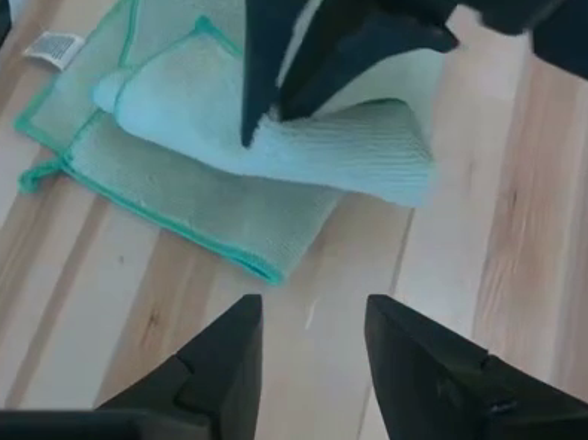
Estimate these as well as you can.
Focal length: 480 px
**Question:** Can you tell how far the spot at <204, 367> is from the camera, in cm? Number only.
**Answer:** 6.9

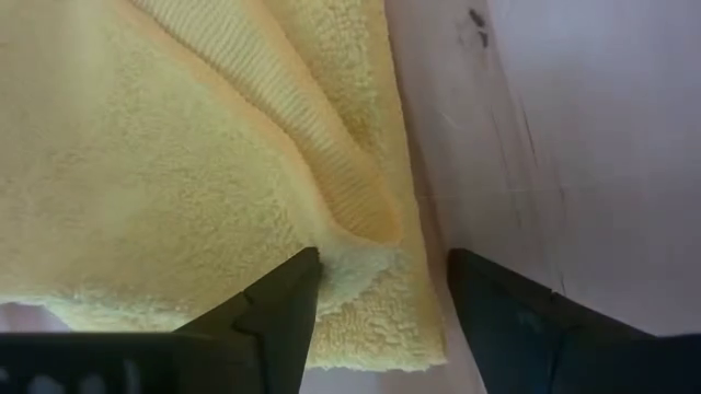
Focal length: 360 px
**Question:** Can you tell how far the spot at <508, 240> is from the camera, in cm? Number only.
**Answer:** 9.5

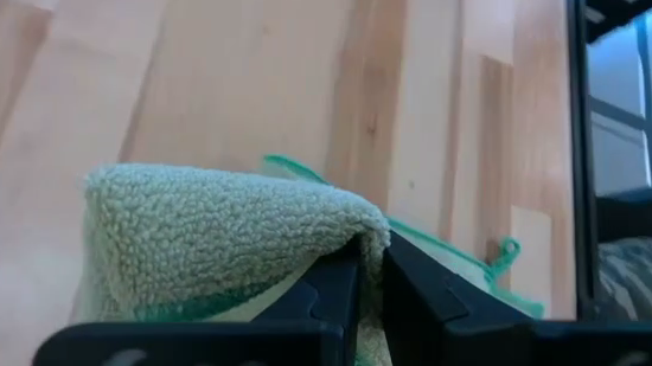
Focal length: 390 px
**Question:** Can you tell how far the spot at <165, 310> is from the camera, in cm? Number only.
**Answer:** 8.1

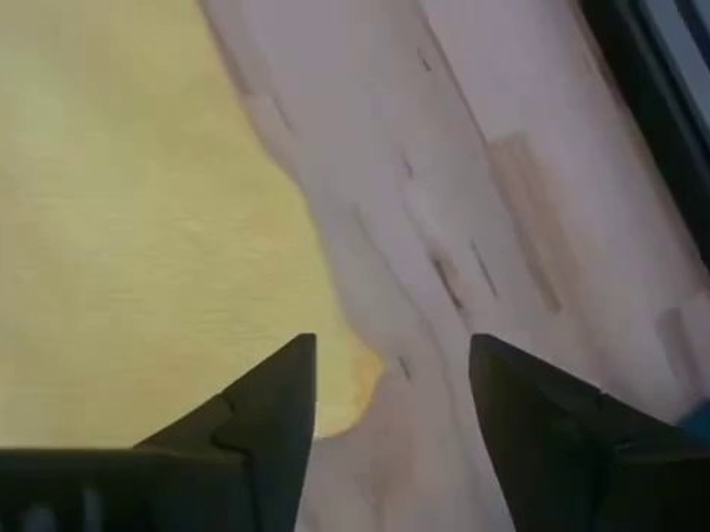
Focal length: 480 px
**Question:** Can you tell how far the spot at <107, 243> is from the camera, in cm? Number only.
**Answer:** 19.1

